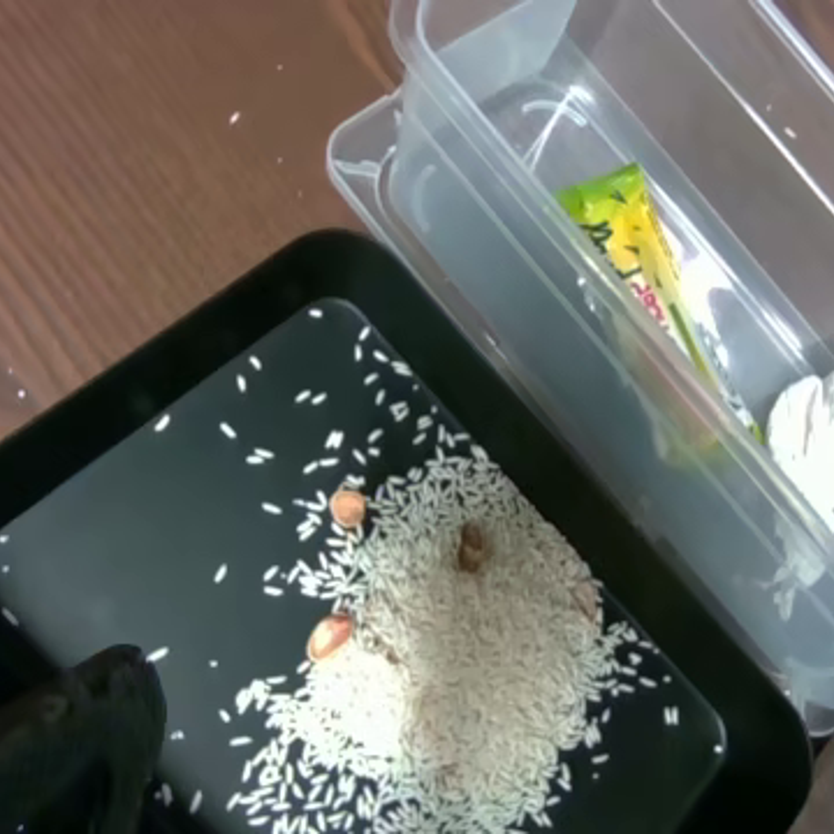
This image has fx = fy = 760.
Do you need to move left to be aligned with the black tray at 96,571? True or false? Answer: true
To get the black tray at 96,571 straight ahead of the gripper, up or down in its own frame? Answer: down
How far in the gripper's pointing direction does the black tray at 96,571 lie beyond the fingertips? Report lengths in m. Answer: 0.137
